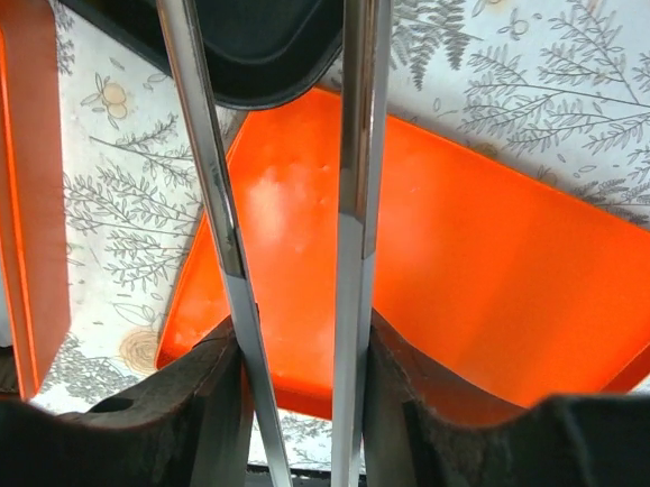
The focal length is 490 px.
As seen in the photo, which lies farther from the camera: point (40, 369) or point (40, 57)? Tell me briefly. Point (40, 369), I'd say.
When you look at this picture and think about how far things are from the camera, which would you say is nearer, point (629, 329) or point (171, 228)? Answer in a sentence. Point (171, 228) is closer to the camera.
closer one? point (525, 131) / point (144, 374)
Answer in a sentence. Point (525, 131) is closest.
